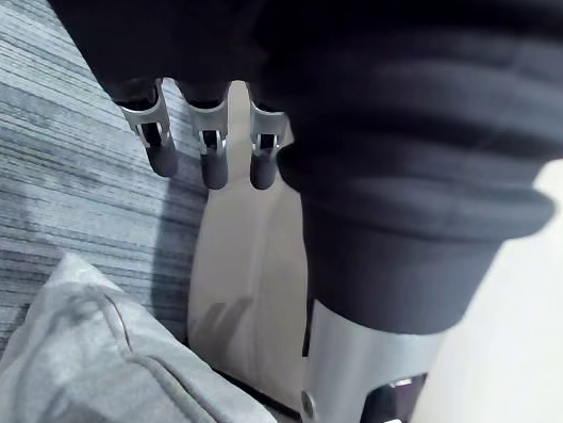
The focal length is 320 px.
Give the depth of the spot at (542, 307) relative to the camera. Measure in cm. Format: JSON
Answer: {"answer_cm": 14.1}
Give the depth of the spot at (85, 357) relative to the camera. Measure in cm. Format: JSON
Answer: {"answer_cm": 17.3}
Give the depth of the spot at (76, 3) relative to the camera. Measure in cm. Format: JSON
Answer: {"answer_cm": 6.4}
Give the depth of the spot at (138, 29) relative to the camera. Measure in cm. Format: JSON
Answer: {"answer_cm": 6.9}
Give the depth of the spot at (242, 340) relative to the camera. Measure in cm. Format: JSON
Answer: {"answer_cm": 28.1}
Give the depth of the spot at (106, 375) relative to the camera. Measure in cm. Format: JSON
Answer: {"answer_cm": 15.9}
